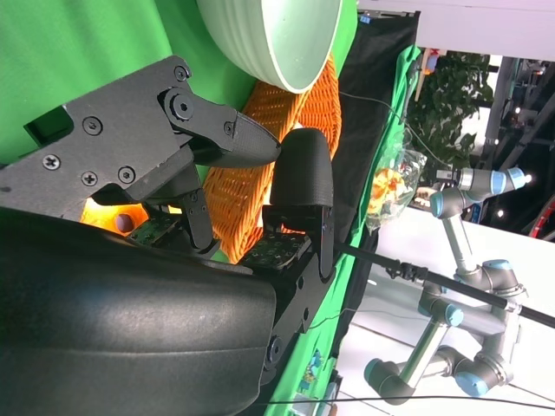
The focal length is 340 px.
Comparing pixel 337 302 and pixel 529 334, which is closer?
pixel 337 302

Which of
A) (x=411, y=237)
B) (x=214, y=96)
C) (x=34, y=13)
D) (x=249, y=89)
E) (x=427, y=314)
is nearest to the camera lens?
(x=34, y=13)

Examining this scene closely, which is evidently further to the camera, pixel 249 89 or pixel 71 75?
pixel 249 89

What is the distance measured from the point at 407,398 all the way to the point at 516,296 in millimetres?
703

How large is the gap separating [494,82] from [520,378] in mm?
3811

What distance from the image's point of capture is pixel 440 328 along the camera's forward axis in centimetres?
131.6

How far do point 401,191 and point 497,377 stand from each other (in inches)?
39.97

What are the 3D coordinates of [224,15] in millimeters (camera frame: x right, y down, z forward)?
(-44, -146, 253)

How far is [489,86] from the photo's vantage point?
4.170 meters

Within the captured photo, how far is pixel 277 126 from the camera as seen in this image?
0.359 meters

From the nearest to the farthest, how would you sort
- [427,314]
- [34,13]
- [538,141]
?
[34,13] < [427,314] < [538,141]

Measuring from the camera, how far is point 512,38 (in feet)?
7.501

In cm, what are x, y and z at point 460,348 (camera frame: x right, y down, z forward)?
(83.1, 66.2, 155.8)

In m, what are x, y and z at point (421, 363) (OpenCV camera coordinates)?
(0.545, 0.611, 1.303)

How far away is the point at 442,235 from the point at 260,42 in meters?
1.950

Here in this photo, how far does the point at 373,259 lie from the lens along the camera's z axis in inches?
34.26

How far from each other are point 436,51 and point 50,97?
3.525 metres

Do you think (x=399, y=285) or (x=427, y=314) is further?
(x=399, y=285)

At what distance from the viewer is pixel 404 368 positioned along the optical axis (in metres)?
1.332

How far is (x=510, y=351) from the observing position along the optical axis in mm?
1454

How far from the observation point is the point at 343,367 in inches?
71.02

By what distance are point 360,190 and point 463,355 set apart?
43.37 inches

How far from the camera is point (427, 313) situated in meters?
1.393
